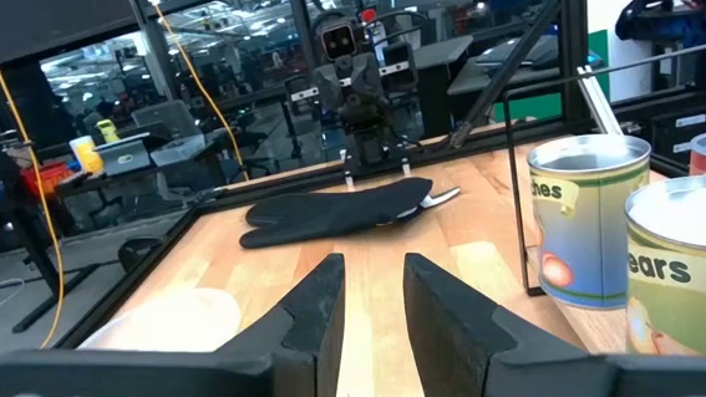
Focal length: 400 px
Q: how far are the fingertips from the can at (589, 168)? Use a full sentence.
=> From the end effector fingertips to the can at (589, 168) it is 18.9 cm.
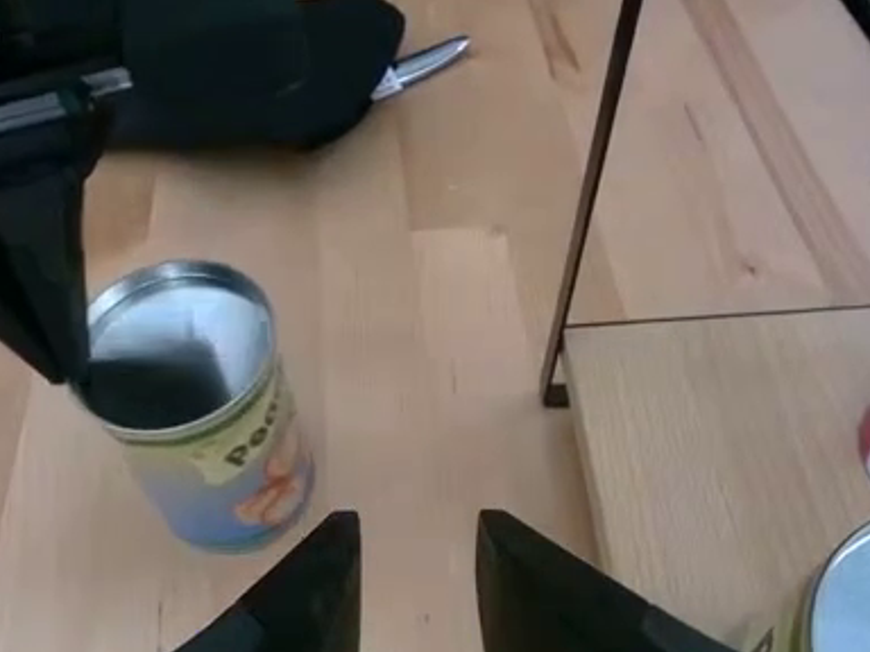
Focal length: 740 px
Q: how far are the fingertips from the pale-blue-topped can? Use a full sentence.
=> From the end effector fingertips to the pale-blue-topped can it is 13.1 cm.
